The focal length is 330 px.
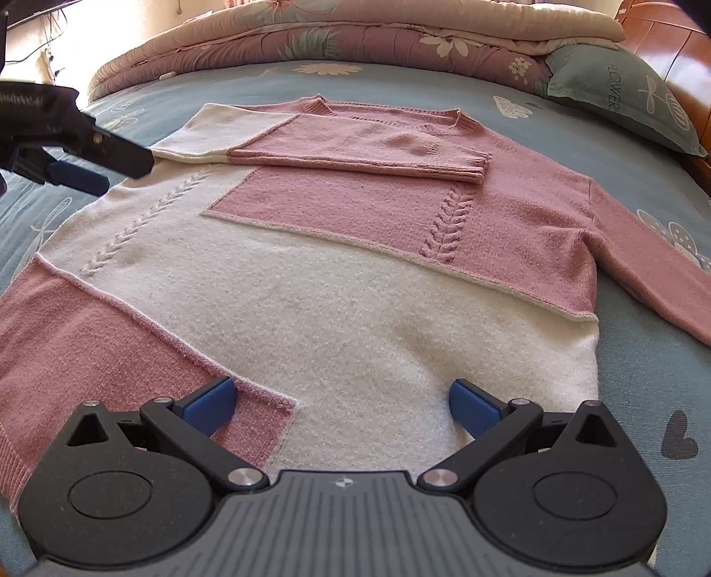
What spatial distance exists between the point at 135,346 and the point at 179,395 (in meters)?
0.043

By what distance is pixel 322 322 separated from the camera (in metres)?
0.165

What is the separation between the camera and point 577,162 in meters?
0.311

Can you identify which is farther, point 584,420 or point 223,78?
point 223,78

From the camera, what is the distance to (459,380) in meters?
0.134

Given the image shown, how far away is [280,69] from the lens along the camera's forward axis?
1.958 feet

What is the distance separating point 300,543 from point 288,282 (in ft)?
0.496

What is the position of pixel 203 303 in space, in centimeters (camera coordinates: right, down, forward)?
(-7.9, -0.1, 17.3)

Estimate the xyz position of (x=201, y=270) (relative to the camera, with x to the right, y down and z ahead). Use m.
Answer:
(-0.088, -0.021, 0.190)

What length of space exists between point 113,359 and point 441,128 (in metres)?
0.364

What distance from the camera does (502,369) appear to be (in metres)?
0.144

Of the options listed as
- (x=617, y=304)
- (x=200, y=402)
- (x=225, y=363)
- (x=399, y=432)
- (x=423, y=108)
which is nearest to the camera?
(x=200, y=402)

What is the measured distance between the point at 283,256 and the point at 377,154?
0.144 meters

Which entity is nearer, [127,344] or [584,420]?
[584,420]

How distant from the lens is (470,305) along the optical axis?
0.554 ft

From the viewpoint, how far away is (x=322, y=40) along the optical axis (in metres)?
0.638

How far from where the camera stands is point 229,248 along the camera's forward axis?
20.3 cm
